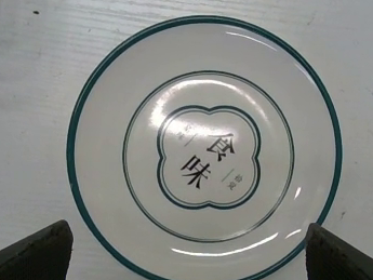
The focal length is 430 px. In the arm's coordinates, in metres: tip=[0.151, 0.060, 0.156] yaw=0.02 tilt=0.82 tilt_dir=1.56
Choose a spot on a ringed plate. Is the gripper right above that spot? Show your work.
Ringed plate: at (204, 152)
Going straight down, the gripper lands at: (188, 196)
Error right in the picture ≈ 0.012 m
Error up in the picture ≈ 0.030 m
Picture right, in the arm's axes = (cos(yaw), sin(yaw)) = (cos(0.02), sin(0.02)) = (1.000, 0.020)
Picture up, in the arm's axes = (-sin(yaw), cos(yaw)) = (-0.020, 1.000)
Move = error right * picture right + error up * picture up = 0.012 * (1.000, 0.020) + 0.030 * (-0.020, 1.000) = (0.011, 0.030) m
Goal = tip + move = (0.151, 0.060) + (0.011, 0.030) = (0.162, 0.090) m
Length of the move = sqrt(0.011^2 + 0.030^2) = 0.032 m
Lined up (within 0.02 m)? 0.032 >= 0.02, so no
